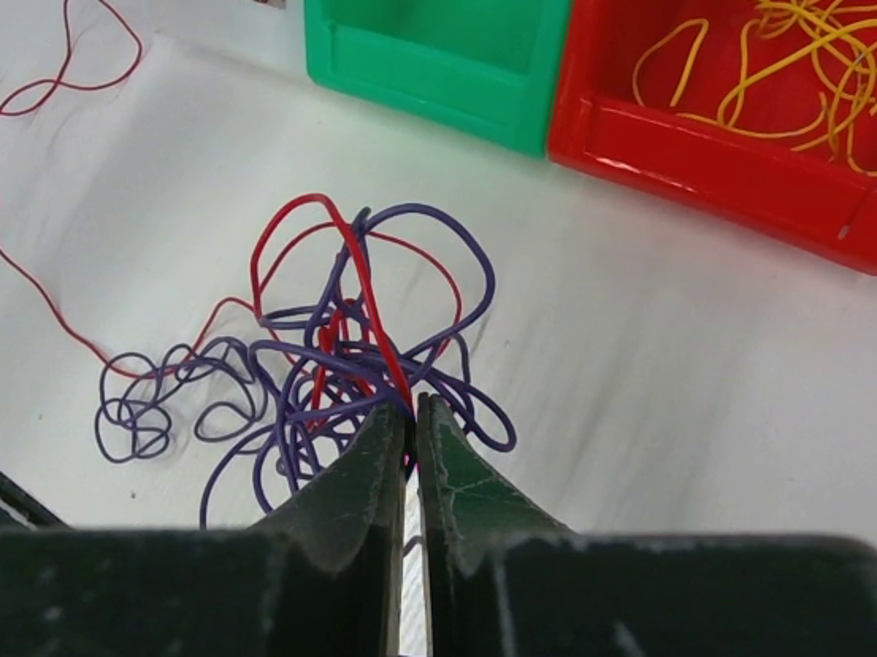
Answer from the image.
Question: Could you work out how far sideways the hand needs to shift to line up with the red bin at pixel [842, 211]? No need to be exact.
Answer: Right by 13 centimetres.

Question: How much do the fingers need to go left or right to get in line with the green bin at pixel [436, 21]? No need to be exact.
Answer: Right by 1 centimetre.

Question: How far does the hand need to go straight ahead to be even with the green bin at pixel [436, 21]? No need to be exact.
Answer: 24 centimetres.

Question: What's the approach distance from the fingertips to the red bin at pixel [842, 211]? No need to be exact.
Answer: 8 centimetres.

